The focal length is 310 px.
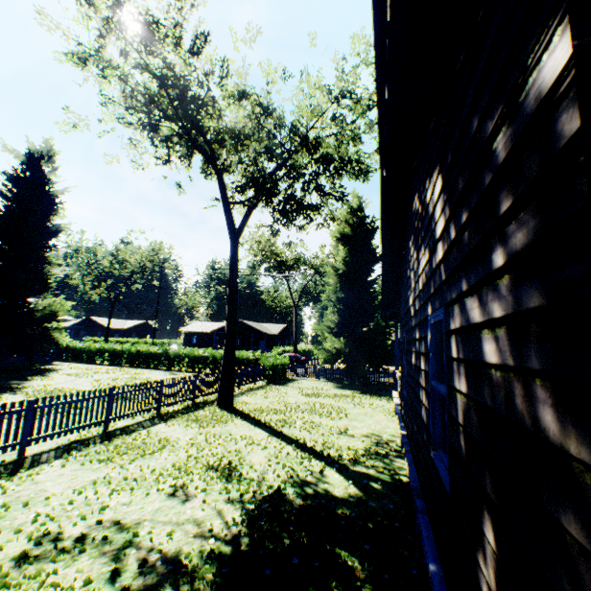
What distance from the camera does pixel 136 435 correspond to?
9.68m

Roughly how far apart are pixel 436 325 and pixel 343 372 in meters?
22.0

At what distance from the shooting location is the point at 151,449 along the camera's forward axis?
28.4 feet

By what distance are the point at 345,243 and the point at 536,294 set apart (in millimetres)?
25329

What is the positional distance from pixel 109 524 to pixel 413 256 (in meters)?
7.00

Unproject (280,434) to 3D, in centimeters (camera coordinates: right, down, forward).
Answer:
(-51, 481, 1069)

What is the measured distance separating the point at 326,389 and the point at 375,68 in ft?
67.3

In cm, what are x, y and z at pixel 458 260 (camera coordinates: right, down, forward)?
(123, -27, 233)

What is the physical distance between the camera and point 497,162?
1529 millimetres

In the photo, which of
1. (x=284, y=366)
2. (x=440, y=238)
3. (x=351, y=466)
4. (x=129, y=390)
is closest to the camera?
(x=440, y=238)

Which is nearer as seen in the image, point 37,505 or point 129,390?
point 37,505

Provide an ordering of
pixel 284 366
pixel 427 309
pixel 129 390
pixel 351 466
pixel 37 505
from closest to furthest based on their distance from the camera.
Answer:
pixel 427 309
pixel 37 505
pixel 351 466
pixel 129 390
pixel 284 366

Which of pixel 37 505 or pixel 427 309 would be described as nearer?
pixel 427 309

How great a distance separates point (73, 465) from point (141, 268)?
201 feet

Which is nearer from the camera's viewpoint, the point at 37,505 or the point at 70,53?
the point at 37,505

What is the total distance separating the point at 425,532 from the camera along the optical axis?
357 centimetres

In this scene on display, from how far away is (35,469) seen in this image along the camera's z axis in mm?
6997

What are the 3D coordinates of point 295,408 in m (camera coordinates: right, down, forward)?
(-0.02, 5.42, 14.83)

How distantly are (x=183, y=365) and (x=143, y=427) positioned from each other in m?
19.5

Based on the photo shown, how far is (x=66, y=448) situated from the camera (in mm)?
8236

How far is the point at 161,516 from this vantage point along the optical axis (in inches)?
216

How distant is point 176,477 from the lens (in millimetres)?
6886

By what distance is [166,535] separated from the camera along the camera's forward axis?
4.94 metres
